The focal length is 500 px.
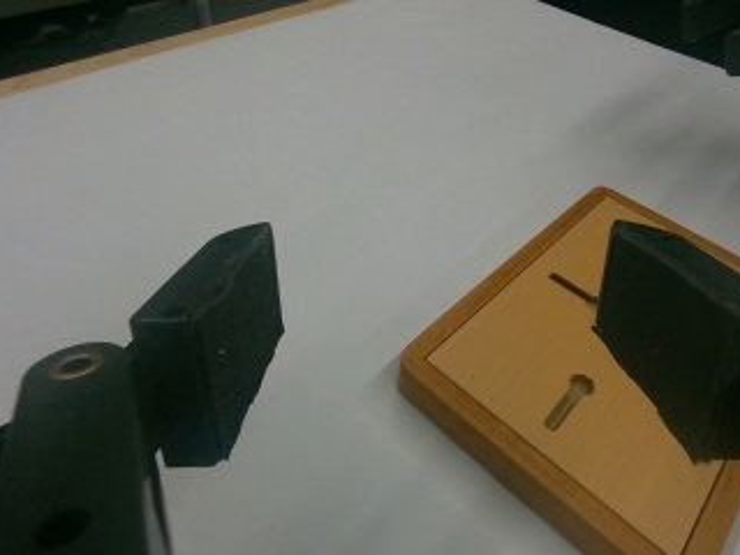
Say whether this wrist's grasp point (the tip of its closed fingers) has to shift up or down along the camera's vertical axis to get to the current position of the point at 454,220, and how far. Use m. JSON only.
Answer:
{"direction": "up", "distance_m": 0.029}

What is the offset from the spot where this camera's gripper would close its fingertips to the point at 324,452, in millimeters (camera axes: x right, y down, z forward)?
(-30, 71, 84)

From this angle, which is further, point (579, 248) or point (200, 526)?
point (579, 248)

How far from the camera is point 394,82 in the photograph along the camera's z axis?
418 millimetres

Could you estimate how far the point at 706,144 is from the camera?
372 millimetres

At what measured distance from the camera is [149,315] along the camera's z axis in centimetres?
7.6

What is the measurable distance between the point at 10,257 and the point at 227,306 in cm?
23.0

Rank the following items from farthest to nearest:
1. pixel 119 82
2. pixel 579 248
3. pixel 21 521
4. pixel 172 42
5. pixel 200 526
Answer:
pixel 172 42 → pixel 119 82 → pixel 579 248 → pixel 200 526 → pixel 21 521

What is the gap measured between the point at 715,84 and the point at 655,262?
0.495 m

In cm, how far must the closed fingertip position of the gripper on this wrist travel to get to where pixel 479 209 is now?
20.6

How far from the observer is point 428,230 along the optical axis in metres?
0.286

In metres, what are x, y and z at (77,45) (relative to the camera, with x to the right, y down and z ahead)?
(-1.079, -0.862, 1.940)

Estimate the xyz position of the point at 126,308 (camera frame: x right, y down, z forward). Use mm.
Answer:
(-110, 14, 237)

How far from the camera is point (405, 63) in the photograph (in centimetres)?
44.6

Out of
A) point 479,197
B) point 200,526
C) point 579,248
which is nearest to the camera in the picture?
point 200,526

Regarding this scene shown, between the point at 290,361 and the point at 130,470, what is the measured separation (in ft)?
0.536

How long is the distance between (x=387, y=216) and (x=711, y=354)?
229 millimetres

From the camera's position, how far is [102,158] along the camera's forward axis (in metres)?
0.320

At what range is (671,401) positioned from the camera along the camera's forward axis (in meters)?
0.083

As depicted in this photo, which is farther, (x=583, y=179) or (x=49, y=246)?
(x=583, y=179)

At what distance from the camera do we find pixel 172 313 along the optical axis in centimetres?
7.7

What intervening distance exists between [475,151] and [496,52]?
188 mm

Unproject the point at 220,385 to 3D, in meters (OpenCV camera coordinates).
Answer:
(-0.023, 0.017, 0.081)

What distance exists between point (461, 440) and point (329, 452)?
0.166 feet

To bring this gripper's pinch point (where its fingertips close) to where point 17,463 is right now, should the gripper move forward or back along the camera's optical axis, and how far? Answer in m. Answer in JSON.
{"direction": "back", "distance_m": 0.048}

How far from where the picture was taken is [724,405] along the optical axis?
73 mm

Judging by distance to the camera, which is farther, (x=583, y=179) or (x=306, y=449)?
(x=583, y=179)
